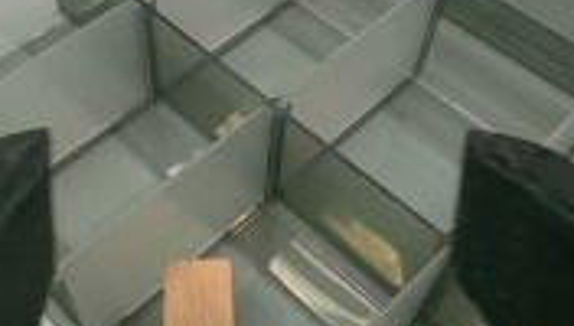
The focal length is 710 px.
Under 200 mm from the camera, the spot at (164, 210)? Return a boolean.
true
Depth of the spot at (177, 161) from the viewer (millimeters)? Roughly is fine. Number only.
199
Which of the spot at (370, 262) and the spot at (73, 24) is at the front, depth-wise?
spot at (370, 262)
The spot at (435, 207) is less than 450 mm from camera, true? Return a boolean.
true
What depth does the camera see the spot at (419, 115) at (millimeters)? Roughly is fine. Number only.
215
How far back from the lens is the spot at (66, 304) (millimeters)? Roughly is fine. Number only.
132
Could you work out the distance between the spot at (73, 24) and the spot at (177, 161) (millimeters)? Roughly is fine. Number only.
62
